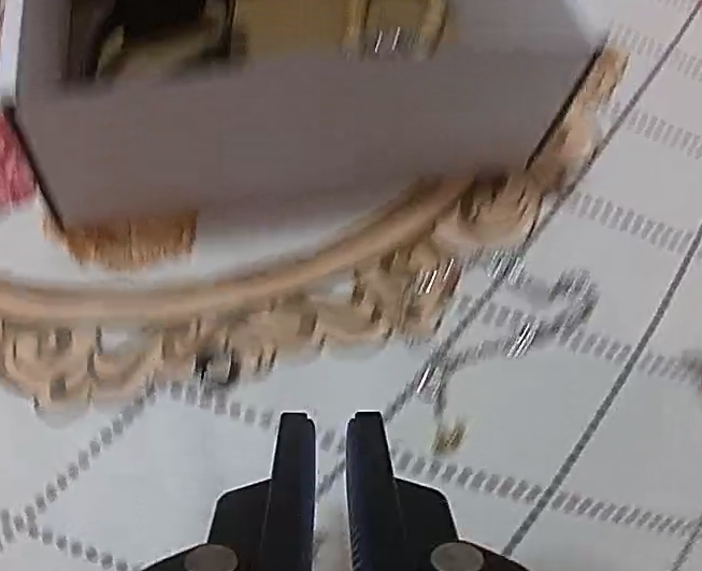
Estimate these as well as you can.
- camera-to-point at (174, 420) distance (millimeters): 189
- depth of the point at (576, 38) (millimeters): 192
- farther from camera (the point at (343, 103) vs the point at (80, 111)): point at (343, 103)
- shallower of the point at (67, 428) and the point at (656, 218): point at (67, 428)
